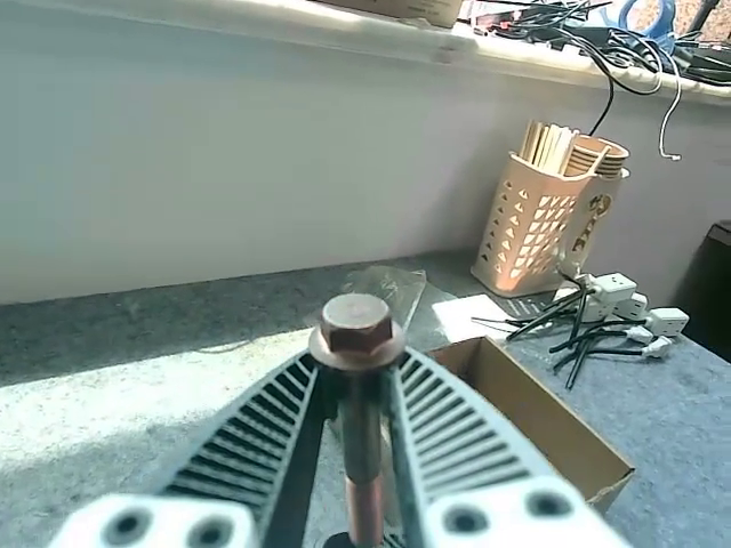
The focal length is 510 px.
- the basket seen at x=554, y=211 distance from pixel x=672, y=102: 12.9 in.
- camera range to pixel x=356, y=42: 17.7 in.
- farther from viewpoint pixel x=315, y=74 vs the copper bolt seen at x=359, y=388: Pixel x=315, y=74.
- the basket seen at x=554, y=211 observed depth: 23.0 in.
